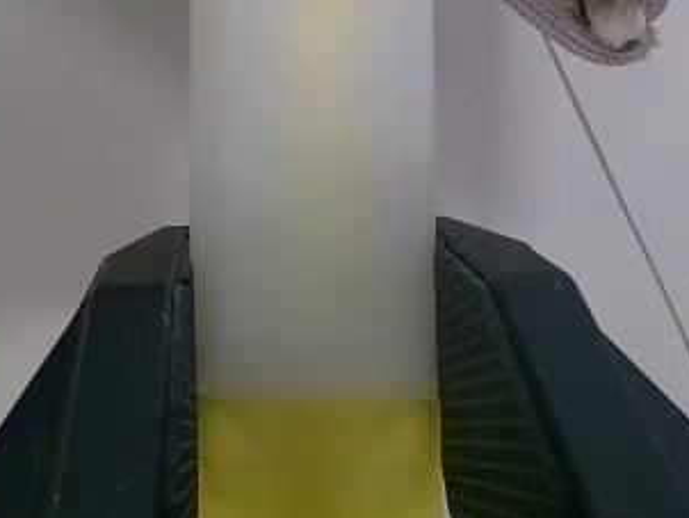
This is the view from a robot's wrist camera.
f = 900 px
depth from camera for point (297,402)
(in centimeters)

8.7 centimeters.

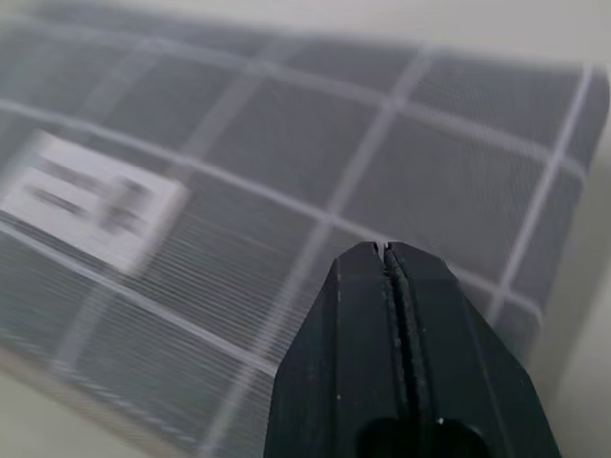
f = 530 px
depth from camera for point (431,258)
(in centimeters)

8.3 centimeters.

